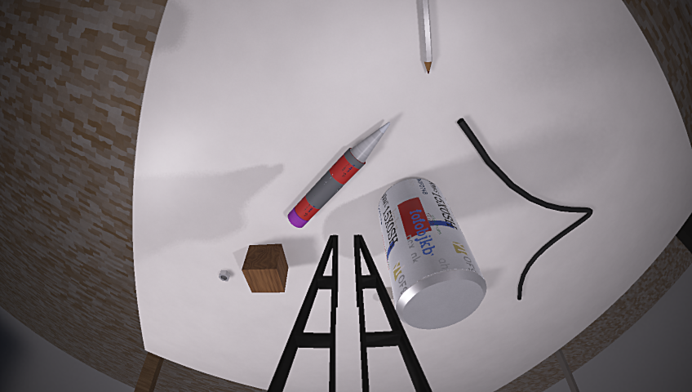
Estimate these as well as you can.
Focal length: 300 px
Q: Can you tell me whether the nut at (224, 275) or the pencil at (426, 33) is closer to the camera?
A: The pencil
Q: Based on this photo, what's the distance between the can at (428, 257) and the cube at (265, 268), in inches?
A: Approx. 6.6 in
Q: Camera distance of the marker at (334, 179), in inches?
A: Approx. 9.9 in
